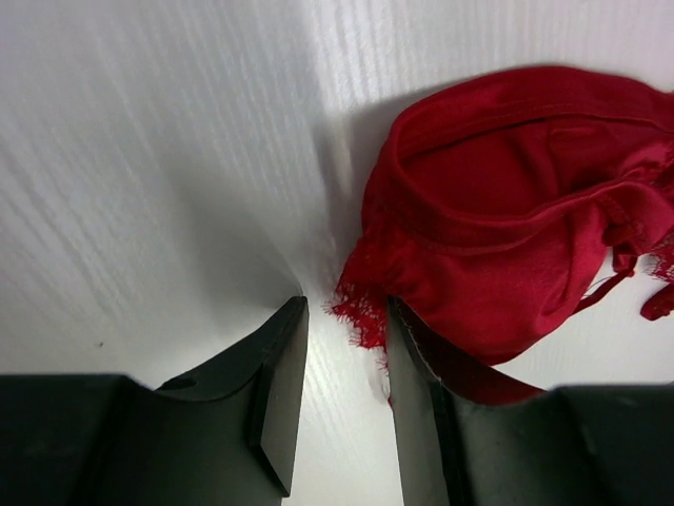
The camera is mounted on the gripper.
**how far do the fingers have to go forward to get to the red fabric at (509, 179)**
24 mm forward.

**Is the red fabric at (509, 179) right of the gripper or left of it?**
Going by the photo, right.

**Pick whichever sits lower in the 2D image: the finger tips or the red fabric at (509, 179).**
The finger tips are lower in the 2D image.

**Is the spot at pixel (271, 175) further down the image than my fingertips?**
No.

